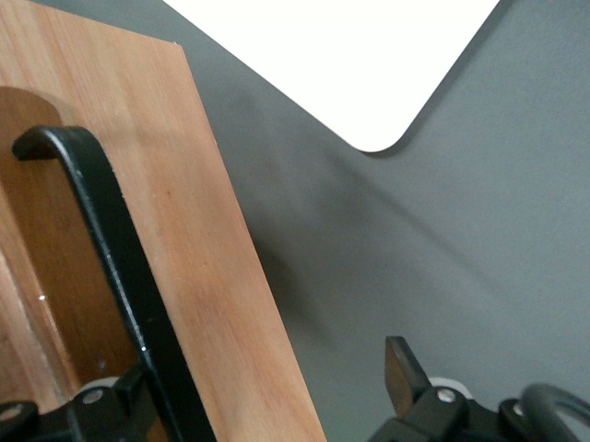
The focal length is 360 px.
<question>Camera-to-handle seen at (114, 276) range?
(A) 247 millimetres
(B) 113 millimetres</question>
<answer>B</answer>
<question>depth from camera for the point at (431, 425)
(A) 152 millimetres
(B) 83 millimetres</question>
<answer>B</answer>
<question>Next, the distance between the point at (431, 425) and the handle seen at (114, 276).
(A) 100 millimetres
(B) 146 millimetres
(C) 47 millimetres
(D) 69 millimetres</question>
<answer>A</answer>
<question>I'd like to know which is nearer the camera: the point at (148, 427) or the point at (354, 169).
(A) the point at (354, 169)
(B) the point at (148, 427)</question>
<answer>B</answer>
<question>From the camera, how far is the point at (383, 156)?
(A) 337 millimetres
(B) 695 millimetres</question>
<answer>A</answer>
